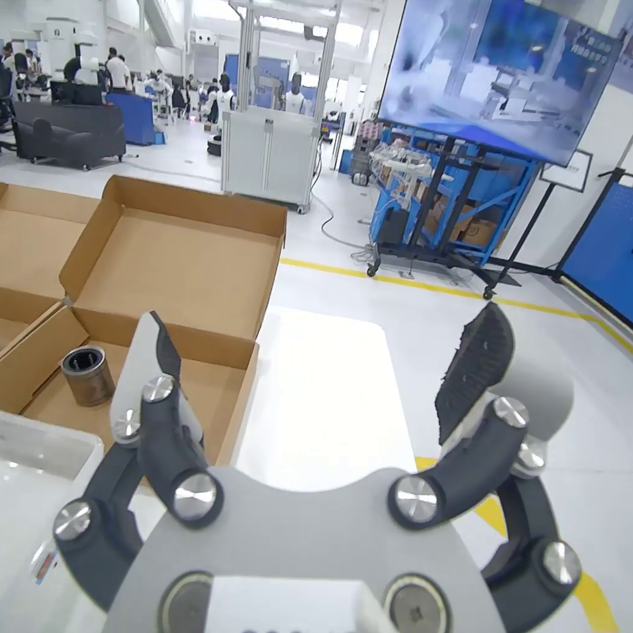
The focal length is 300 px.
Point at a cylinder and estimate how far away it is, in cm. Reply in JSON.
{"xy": [86, 370], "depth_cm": 37.8}
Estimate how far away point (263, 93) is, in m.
3.400
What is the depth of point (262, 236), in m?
0.547
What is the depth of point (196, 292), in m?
0.498
